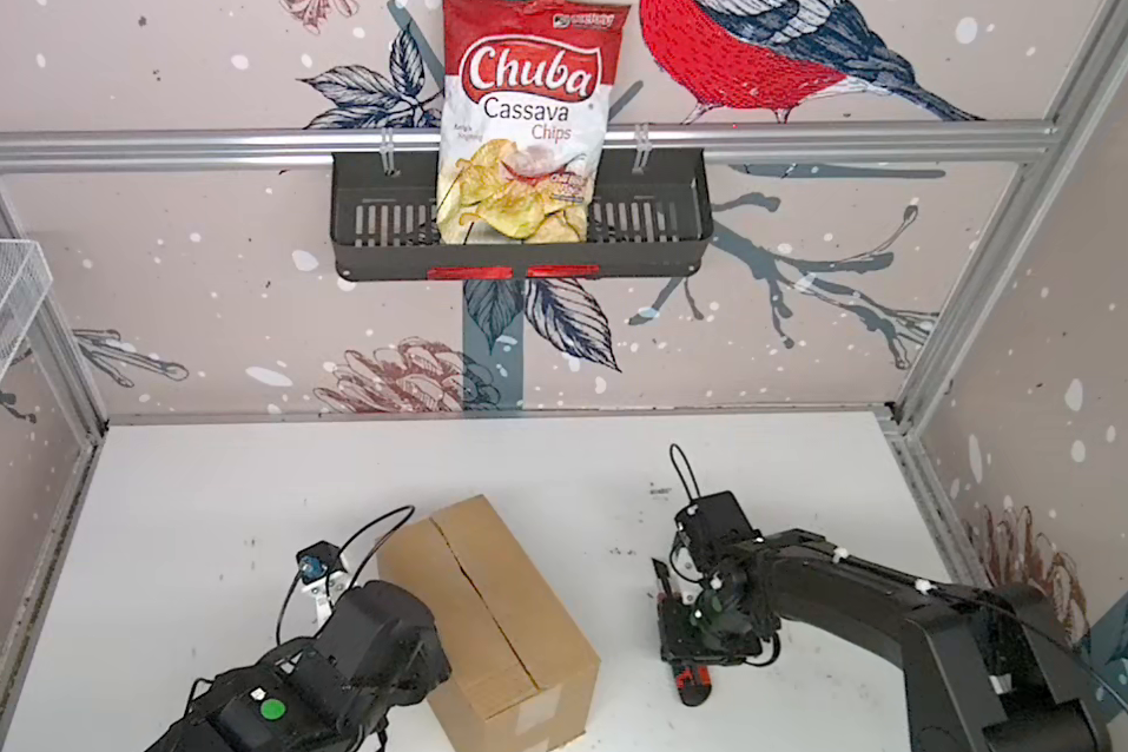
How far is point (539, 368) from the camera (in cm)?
123.0
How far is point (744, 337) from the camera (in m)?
1.195
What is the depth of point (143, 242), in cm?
106.9
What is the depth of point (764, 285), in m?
1.131
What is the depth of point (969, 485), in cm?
114.7
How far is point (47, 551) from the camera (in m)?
1.155
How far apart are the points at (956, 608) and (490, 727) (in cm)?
38.6
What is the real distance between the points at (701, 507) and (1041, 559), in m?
0.480
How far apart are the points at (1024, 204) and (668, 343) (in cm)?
43.7
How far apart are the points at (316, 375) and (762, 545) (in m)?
0.710
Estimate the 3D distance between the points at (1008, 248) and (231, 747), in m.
1.052
